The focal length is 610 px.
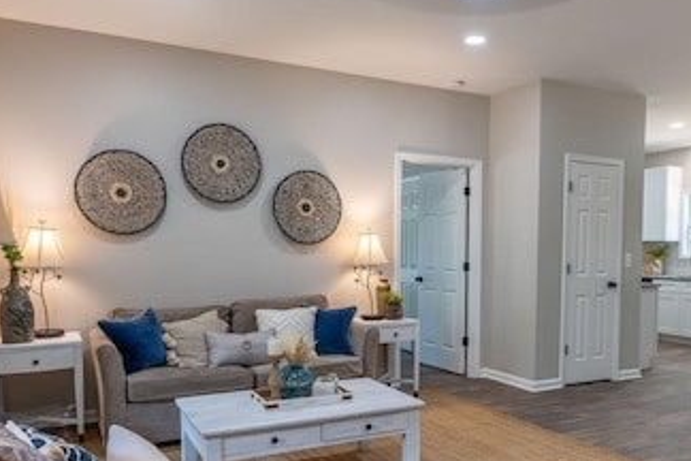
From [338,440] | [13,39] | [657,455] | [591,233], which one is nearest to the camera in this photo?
[338,440]

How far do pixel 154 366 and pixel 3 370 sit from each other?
2.66 ft

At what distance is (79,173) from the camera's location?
173 inches

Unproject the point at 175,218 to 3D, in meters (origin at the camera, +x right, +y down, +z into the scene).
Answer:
(-1.22, -0.06, 4.64)

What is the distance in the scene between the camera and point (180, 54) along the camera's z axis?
15.5ft

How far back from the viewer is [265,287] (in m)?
4.87

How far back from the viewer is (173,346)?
412cm

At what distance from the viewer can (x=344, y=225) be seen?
5.16 metres

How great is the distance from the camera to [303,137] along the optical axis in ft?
16.6

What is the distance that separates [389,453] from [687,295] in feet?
18.3

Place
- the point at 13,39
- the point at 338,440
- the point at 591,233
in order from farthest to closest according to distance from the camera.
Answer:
the point at 591,233 → the point at 13,39 → the point at 338,440

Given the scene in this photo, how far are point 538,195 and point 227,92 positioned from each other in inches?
104

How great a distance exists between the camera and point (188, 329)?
4186 mm

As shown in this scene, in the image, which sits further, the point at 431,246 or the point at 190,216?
the point at 431,246

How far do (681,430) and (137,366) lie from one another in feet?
11.9

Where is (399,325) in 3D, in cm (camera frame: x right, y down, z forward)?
(45, 78, 486)

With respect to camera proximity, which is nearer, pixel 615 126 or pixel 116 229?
pixel 116 229

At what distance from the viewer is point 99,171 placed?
443 centimetres

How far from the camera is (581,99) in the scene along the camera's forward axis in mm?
5313

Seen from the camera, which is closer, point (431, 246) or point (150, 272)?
point (150, 272)

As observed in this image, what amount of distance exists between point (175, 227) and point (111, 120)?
840 mm

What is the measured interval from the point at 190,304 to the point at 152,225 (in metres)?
0.64

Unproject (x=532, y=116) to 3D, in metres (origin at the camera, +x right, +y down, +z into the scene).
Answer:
(1.63, -0.97, 5.23)
